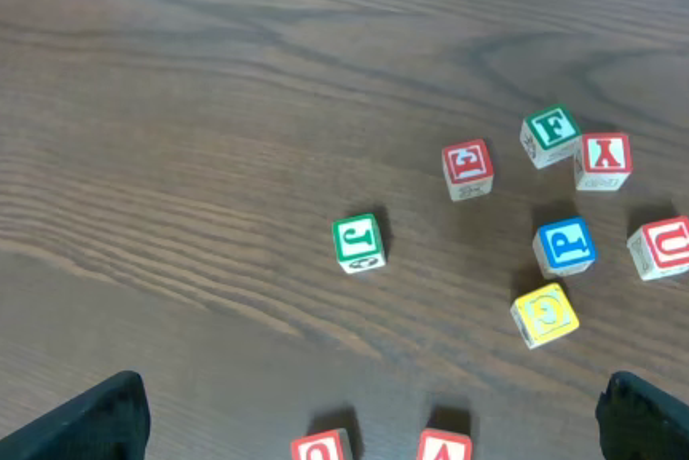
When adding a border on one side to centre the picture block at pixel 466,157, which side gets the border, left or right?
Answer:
Right.
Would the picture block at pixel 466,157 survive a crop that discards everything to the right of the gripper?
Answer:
No.
